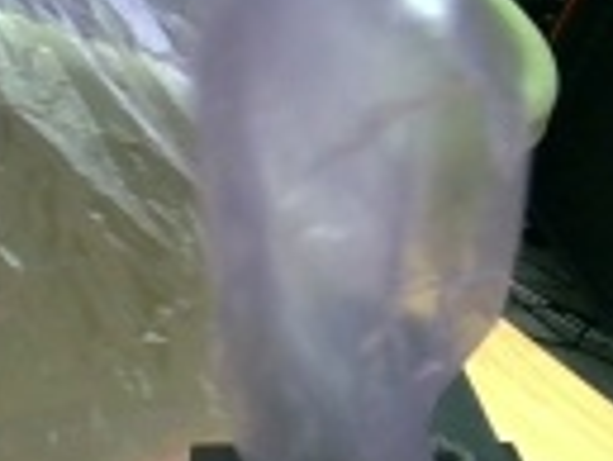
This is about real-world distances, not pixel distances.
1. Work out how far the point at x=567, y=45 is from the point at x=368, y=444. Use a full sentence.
Measured in 3D, the distance from the point at x=567, y=45 to the point at x=368, y=444 is 214.7 cm.
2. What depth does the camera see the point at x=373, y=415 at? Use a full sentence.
The point at x=373, y=415 appears at a camera distance of 8.1 cm.
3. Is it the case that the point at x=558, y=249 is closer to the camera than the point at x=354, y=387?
no
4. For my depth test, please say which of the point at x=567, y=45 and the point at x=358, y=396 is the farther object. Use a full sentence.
Of the point at x=567, y=45 and the point at x=358, y=396, the one farther from the camera is the point at x=567, y=45.
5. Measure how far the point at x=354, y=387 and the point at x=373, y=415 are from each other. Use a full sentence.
The point at x=354, y=387 and the point at x=373, y=415 sit about 0.3 cm from each other.
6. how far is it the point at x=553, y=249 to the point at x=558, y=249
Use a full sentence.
In the real scene, the point at x=553, y=249 and the point at x=558, y=249 are separated by 2.1 cm, point to point.
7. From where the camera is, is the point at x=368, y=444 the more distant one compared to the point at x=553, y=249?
no
